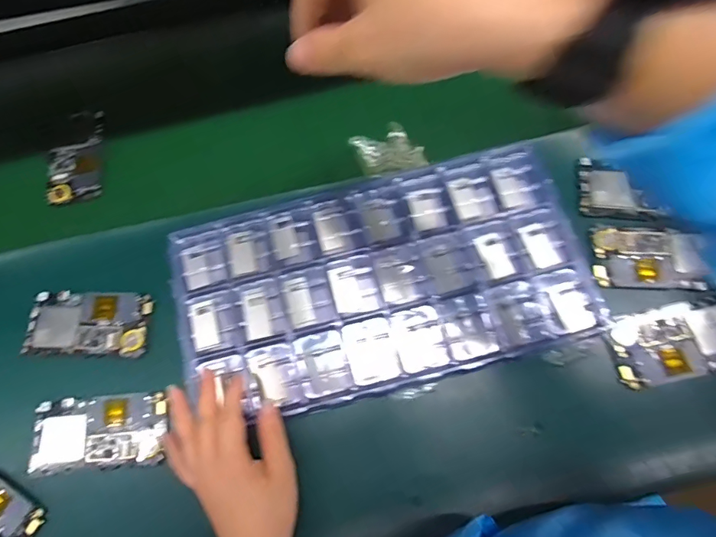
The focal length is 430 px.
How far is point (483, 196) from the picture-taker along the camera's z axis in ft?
1.478

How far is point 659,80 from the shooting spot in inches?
6.18

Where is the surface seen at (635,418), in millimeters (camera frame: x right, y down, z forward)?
(347, 188, 561)

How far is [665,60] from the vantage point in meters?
0.154

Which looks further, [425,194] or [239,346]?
[425,194]

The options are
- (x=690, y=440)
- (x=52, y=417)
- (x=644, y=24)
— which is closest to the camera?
(x=644, y=24)

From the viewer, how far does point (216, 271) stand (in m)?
0.427

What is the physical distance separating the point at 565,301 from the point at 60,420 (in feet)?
1.624

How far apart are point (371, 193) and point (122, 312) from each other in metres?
0.283

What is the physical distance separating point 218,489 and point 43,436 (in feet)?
0.683

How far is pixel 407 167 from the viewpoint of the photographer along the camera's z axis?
0.466 meters

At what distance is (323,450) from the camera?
41.3 centimetres

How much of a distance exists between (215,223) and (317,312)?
0.141 meters

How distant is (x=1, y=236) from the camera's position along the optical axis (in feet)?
2.481

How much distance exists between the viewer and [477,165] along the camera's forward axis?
45.5 centimetres

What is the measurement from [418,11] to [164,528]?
424 millimetres

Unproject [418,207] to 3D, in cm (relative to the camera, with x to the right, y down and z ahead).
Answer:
(6.2, -6.3, 44.8)

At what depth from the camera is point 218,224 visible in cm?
43.7

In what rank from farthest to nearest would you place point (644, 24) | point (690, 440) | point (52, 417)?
1. point (690, 440)
2. point (52, 417)
3. point (644, 24)

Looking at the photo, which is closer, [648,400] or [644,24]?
[644,24]

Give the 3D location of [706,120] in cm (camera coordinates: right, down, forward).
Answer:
(12.3, -5.3, 16.0)

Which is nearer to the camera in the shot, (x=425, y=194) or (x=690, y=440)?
(x=425, y=194)

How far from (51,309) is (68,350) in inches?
1.99
